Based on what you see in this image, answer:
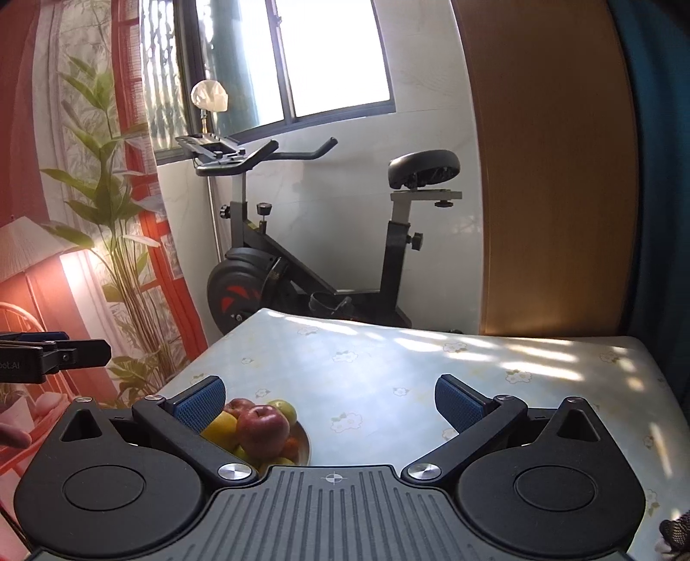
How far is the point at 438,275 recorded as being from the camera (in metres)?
1.211

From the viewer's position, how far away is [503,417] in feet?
0.242

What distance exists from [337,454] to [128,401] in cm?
72.5

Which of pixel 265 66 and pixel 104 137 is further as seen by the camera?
pixel 265 66

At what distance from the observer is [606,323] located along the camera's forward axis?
18.32 inches

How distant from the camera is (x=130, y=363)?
2.580 feet

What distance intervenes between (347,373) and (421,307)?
835mm

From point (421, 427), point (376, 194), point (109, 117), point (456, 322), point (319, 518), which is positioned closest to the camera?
point (319, 518)

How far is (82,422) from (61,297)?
0.797 metres

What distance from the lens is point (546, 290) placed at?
0.503 metres

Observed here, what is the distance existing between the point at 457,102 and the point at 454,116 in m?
0.057

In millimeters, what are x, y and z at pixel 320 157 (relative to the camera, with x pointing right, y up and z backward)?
(-46, 565, -1171)

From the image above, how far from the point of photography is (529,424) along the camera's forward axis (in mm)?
72

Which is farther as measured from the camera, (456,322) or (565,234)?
(456,322)

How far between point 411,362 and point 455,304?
31.33 inches

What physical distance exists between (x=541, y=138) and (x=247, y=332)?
712 millimetres

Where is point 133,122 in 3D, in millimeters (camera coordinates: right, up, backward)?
(-586, 530, -706)

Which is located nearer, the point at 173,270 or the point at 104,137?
the point at 104,137

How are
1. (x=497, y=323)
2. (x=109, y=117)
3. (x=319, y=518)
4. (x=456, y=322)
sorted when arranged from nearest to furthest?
1. (x=319, y=518)
2. (x=497, y=323)
3. (x=109, y=117)
4. (x=456, y=322)

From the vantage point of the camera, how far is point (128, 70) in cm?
63.1

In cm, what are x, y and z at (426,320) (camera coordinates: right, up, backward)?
(39.3, -7.6, -131.0)

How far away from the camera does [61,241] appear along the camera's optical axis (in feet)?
1.877

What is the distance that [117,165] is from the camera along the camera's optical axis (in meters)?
0.690
